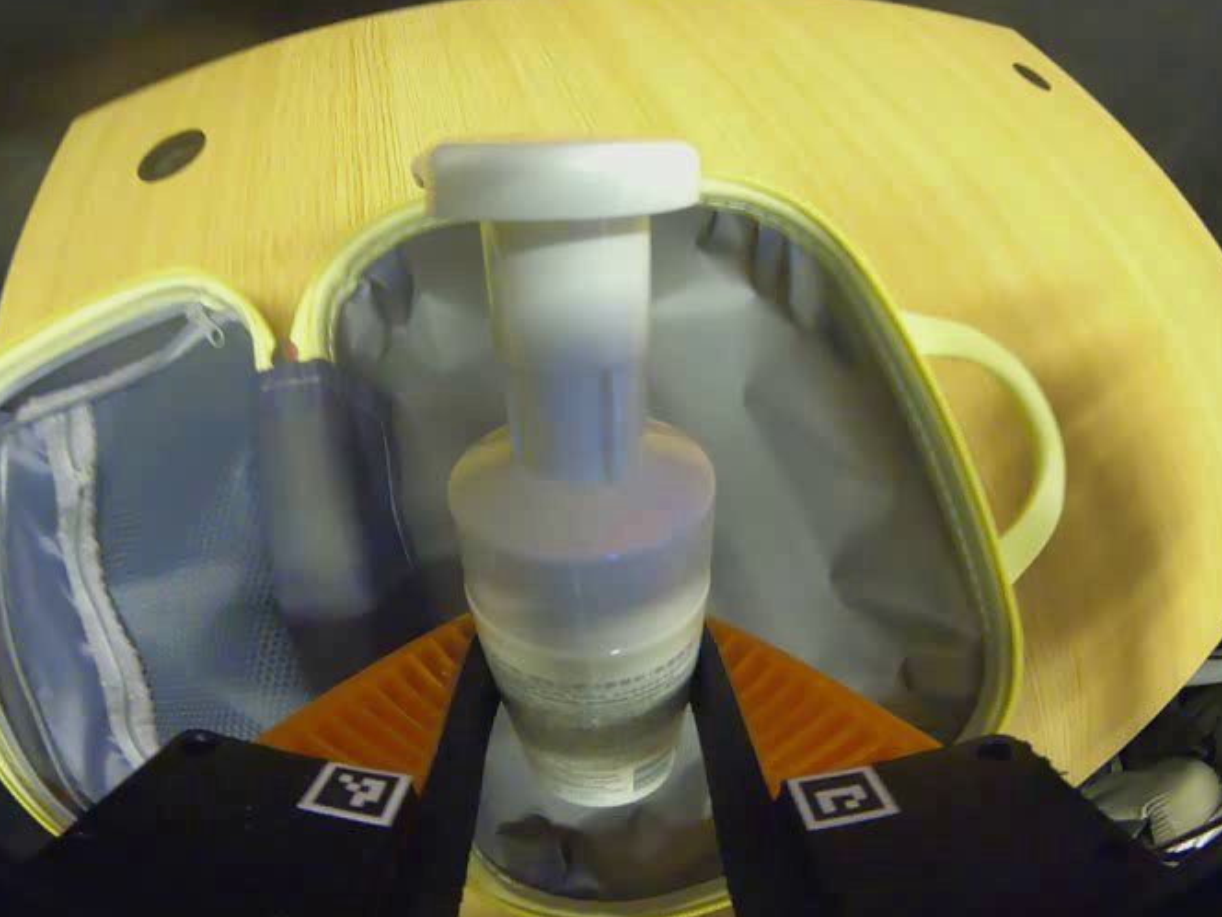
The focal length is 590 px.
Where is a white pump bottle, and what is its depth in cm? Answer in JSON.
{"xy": [586, 485], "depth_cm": 9.3}
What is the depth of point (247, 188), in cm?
30.6
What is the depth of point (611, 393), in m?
0.088
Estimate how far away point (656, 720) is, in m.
0.114
